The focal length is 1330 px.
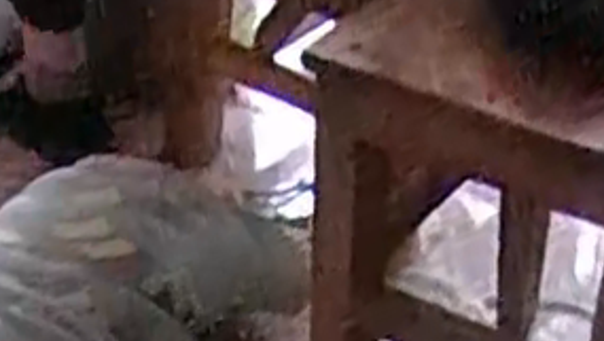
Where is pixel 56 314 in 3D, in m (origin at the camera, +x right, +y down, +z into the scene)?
(-0.194, 0.114, 1.039)

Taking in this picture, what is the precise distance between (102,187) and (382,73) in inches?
17.43

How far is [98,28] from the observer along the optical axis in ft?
4.406

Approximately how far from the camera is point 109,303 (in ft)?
3.509

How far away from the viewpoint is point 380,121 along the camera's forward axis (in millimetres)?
784

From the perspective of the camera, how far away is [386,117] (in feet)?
2.561

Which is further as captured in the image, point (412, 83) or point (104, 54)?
point (104, 54)

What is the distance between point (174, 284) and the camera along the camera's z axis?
1.099m

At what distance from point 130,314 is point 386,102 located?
1.273 ft

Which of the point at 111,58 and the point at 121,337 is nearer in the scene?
the point at 121,337

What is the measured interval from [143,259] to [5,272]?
0.386 feet

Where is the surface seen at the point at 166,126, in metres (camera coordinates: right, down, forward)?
(-0.145, -0.048, 1.420)

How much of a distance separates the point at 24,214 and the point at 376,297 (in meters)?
0.354

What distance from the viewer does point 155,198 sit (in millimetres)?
1119

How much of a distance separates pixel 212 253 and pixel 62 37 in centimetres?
37.5

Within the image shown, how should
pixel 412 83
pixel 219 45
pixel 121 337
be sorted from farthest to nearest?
pixel 219 45 → pixel 121 337 → pixel 412 83

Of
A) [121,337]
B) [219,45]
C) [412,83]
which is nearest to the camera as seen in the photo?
[412,83]

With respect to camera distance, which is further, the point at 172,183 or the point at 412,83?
the point at 172,183

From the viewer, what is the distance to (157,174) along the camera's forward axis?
1.141 m

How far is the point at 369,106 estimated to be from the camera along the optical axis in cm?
76.6

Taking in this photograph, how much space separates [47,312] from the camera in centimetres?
103.5

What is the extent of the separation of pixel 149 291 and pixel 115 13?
0.350 metres

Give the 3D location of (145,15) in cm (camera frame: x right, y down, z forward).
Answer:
(-15.4, -15.2, 130.5)
